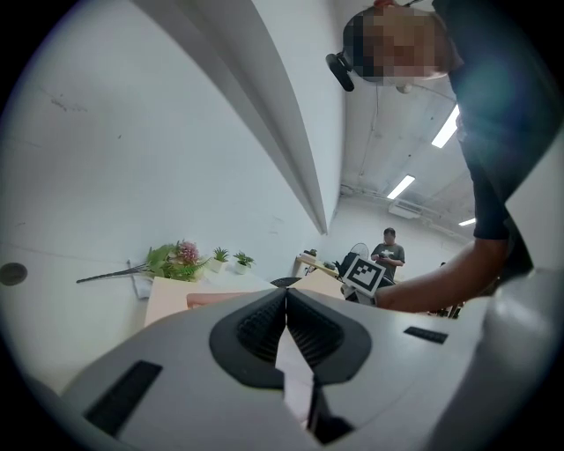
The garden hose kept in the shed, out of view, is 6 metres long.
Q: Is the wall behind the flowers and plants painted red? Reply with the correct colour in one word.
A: White
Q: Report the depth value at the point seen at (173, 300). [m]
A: 0.157 meters
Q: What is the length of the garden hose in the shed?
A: 6 metres
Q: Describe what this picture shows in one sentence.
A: A fisheye view past dark gripper fingers shows a white-walled room with a person leaning in close, another person standing farther back, and flowers and small plants along the wall.
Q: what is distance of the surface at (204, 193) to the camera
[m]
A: 0.396 meters
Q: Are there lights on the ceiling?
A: Yes, there are bright lights on the ceiling.
